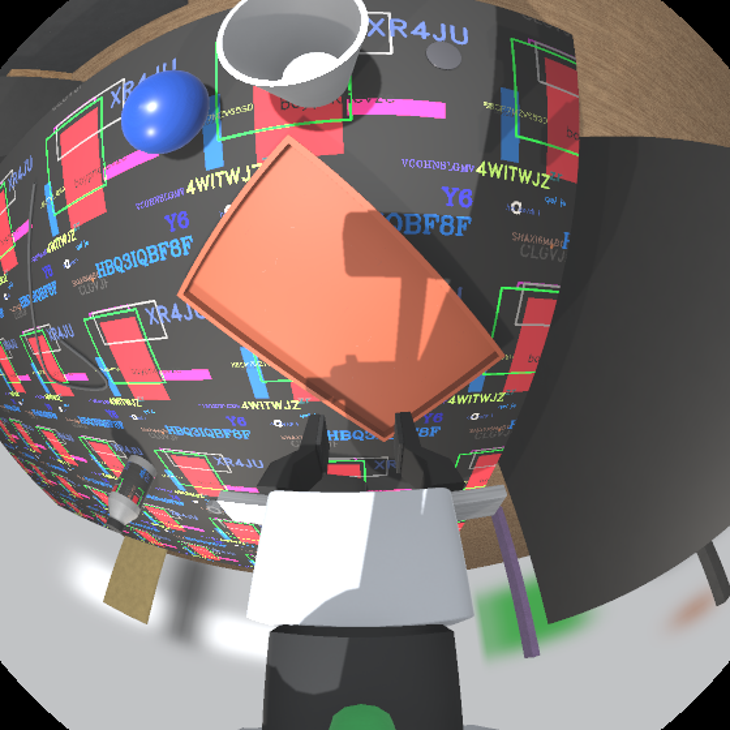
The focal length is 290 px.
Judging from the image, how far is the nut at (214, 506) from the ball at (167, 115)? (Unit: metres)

approx. 0.519m

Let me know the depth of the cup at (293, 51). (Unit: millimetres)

approx. 106mm

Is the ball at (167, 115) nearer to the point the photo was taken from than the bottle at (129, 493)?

yes

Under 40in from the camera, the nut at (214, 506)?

yes

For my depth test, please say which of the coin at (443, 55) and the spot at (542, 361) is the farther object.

the spot at (542, 361)

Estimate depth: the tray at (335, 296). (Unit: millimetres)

approx. 224mm

